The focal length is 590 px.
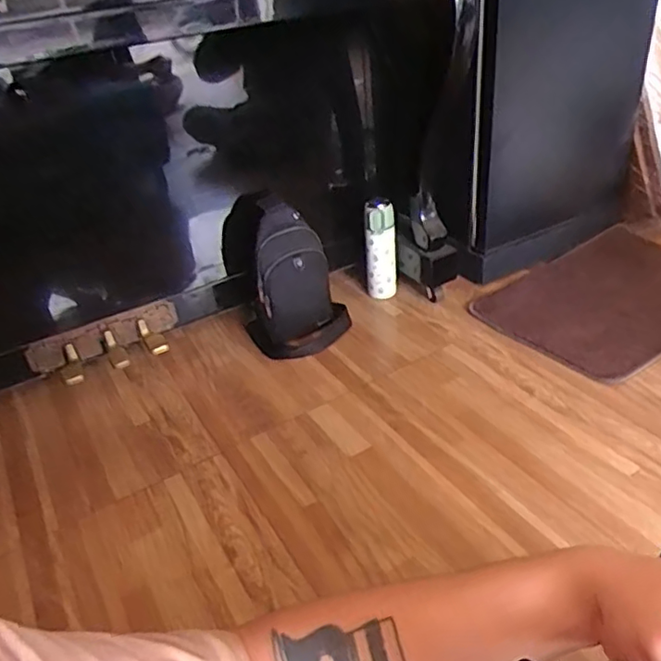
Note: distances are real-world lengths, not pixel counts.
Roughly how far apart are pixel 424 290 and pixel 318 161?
48.3 cm

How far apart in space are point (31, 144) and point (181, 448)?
0.731 m

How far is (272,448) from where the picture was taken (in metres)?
1.051

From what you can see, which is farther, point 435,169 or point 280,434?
point 435,169

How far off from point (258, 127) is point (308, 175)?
0.709ft

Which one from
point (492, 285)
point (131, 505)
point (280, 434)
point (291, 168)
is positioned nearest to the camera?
point (131, 505)

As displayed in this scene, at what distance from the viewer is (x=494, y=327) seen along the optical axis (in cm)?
127.1

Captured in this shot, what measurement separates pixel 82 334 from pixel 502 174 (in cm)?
96.6

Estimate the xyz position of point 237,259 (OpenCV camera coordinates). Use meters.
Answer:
(-0.210, -0.160, 1.341)

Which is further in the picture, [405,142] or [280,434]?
[405,142]

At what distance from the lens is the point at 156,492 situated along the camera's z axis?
38.99 inches

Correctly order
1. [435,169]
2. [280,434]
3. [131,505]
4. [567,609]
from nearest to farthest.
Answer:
[567,609] < [131,505] < [280,434] < [435,169]

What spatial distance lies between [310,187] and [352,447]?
900 mm

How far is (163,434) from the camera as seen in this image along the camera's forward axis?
1.126 m

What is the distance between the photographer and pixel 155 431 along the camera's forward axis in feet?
3.699

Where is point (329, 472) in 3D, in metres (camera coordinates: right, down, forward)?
(-0.002, 0.236, 0.989)

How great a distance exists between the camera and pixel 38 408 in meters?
1.214

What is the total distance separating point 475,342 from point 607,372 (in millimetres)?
258

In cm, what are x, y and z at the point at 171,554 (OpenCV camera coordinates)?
(-23.7, 33.3, 88.6)

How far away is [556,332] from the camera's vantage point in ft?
3.950

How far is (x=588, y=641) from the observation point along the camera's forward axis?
0.329 meters

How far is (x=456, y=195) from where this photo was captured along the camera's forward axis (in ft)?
4.220

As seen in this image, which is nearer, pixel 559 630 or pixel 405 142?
pixel 559 630
